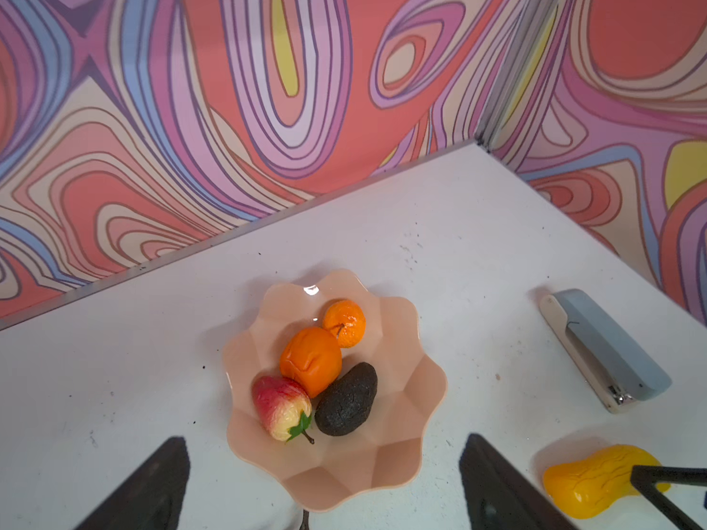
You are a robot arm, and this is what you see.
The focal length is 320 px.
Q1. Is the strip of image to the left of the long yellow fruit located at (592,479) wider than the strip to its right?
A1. Yes

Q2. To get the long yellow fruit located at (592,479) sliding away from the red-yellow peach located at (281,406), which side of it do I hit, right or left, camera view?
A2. Left

